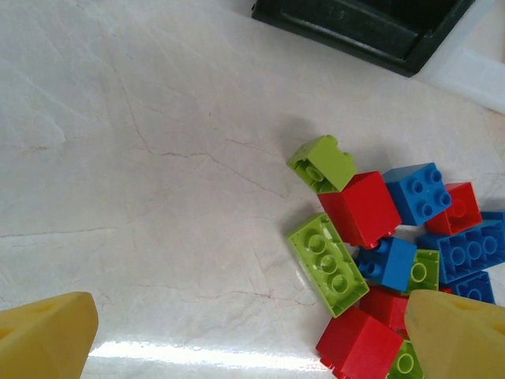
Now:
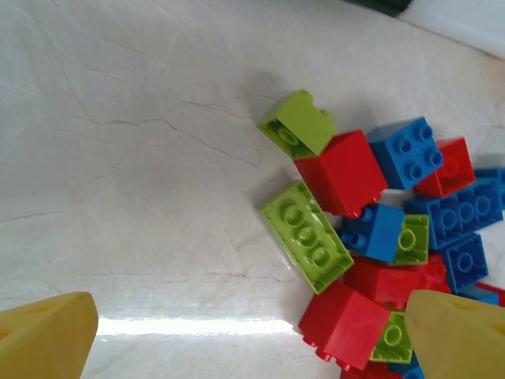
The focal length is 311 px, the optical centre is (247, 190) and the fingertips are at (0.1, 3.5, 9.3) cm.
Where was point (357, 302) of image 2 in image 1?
[372, 327]
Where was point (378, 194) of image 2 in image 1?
[393, 229]
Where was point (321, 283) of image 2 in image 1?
[339, 308]
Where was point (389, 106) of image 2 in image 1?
[403, 152]
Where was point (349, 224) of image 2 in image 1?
[365, 255]
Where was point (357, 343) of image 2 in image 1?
[372, 366]
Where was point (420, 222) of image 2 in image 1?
[431, 257]
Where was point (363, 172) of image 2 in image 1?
[380, 208]
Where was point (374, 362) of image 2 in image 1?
out of view
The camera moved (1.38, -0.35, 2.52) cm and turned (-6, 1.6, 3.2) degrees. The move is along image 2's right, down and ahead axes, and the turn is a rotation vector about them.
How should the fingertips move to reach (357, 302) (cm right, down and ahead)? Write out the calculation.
In image 1: (372, 327)
Lens distortion: small, but the shift is too small to rely on once the turn is undone
Estimated depth ≈ 17.6 cm
Right of the camera = (x - centre x) * depth / focal length = (357 - 247) * 17.6 / 311 = 6.2 cm
Down from the camera = (y - centre y) * depth / focal length = (302 - 190) * 17.6 / 311 = 6.3 cm
Offset = (right, down, depth) - fingertips = (6.2, 6.3, 17.6) - (0.1, 3.5, 9.3) = (6.1, 2.8, 8.3) cm
Would closing now pinch that exact spot? no
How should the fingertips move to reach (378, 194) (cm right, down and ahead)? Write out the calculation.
In image 1: (393, 229)
Lens distortion: small
With the camera's turn undone = (393, 229) rotated by (6, -1.6, -3.2) degrees = (383, 188)
Parallax in y = 188 - 194 = -6 px, too small to triangulate
Estimated depth ≈ 17.7 cm
Right of the camera = (x - centre x) * depth / focal length = (378 - 247) * 17.7 / 311 = 7.5 cm
Down from the camera = (y - centre y) * depth / focal length = (194 - 190) * 17.7 / 311 = 0.2 cm
Offset = (right, down, depth) - fingertips = (7.5, 0.2, 17.7) - (0.1, 3.5, 9.3) = (7.4, -3.3, 8.4) cm
Would closing now pinch that exact spot? no
